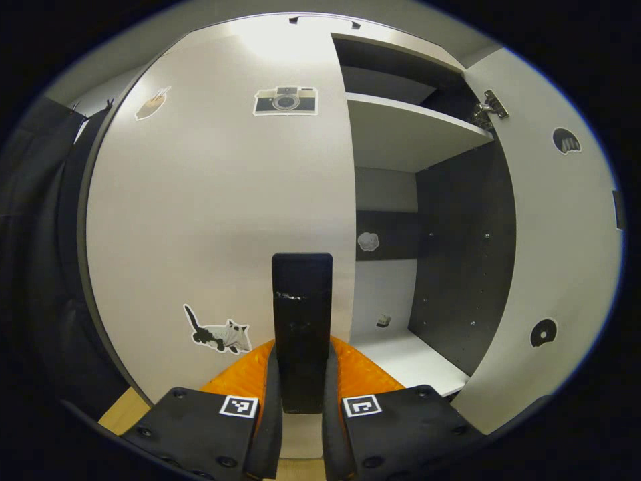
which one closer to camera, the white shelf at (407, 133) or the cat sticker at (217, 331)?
The cat sticker is closest.

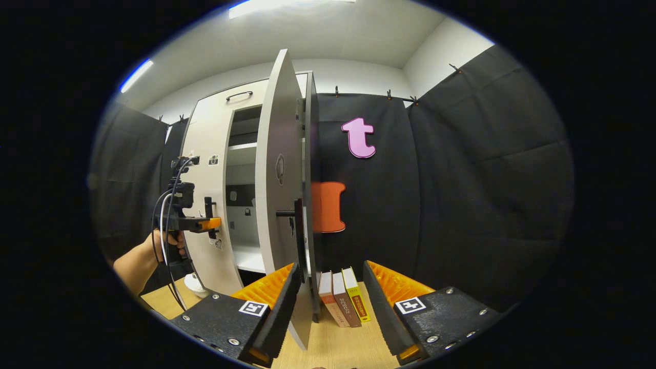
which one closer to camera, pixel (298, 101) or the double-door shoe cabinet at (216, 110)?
Pixel (298, 101) is closest.

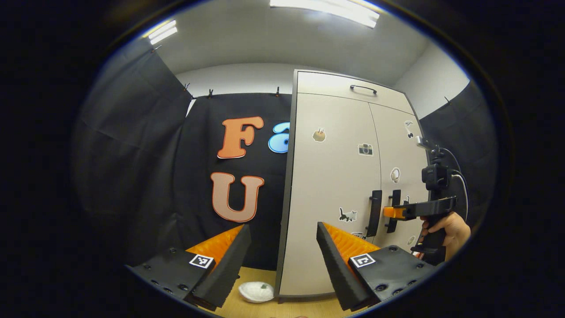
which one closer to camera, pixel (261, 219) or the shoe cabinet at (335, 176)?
The shoe cabinet at (335, 176) is closest.

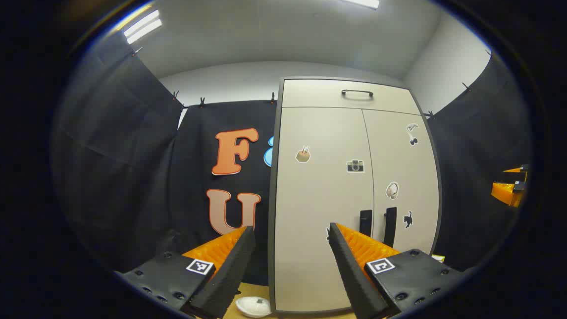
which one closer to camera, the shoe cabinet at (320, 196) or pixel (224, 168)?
The shoe cabinet at (320, 196) is closest.

